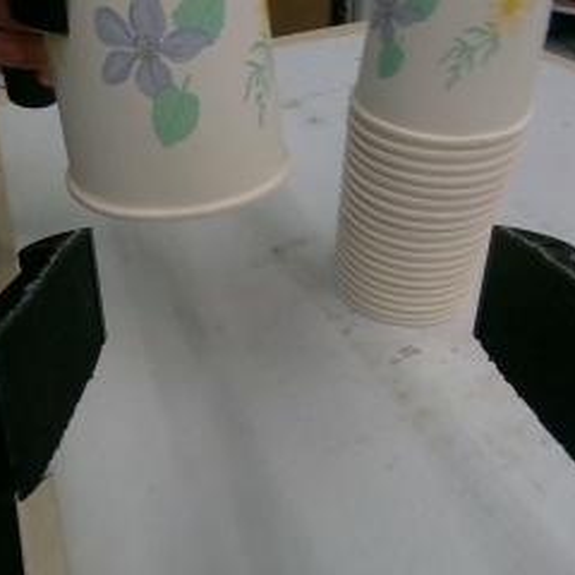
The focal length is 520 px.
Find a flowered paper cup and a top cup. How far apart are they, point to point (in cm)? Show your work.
Flowered paper cup: at (161, 63), depth ≈ 12.6 cm
Top cup: at (451, 53), depth ≈ 17.2 cm
Gap in the image plane ≈ 9.1 cm
Depth gap = 17.2 - 12.6 = 4.6 cm
Distance = sqrt(gap in the image plane^2 + depth gap^2) = sqrt(9.1^2 + 4.6^2) = 10.2 cm
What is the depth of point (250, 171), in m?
0.146
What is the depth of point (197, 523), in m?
0.187
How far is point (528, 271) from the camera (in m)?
0.095
